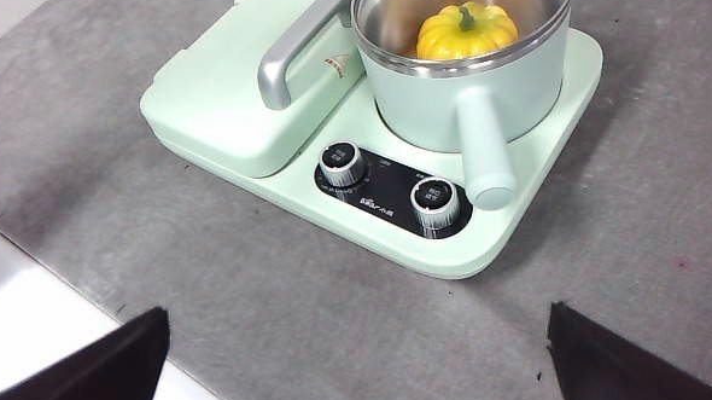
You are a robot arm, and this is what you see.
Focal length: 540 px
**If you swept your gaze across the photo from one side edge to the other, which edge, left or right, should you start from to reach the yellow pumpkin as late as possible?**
Left.

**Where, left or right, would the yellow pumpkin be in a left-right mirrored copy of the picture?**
Left.

